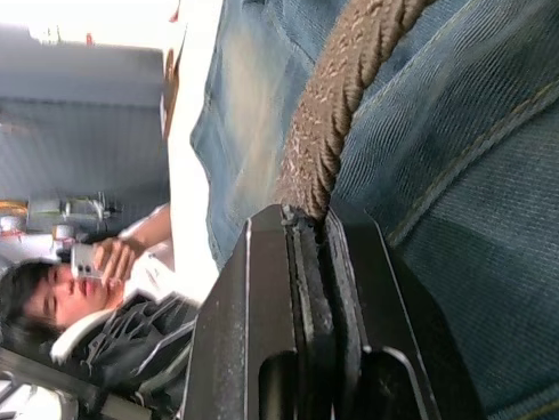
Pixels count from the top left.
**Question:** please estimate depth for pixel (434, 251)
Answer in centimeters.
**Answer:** It's roughly 11.2 cm from the lens.

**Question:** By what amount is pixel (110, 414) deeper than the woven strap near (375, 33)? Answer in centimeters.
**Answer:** Something like 11.3 cm.

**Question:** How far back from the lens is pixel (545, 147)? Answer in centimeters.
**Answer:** About 8.9 cm from the camera.

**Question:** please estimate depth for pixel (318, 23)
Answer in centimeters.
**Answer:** 19.7 cm.

